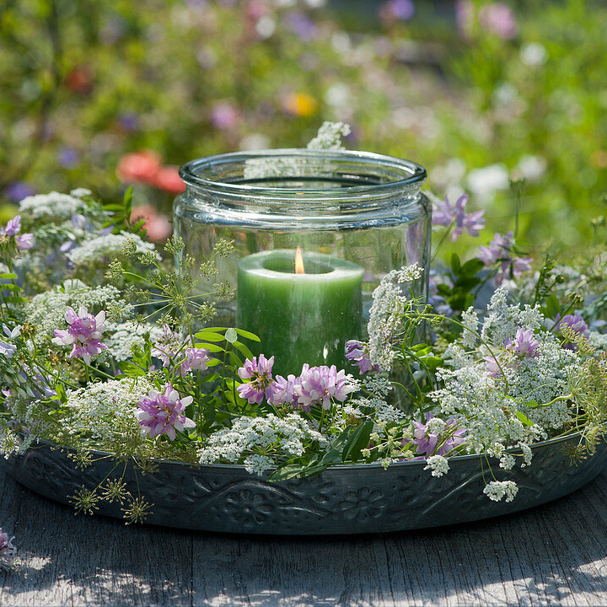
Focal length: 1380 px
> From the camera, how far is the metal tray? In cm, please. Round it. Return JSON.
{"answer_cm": 76}
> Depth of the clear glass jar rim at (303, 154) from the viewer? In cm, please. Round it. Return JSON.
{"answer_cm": 95}
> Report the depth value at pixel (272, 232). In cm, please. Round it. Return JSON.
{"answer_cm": 83}
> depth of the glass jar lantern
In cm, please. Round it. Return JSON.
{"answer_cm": 83}
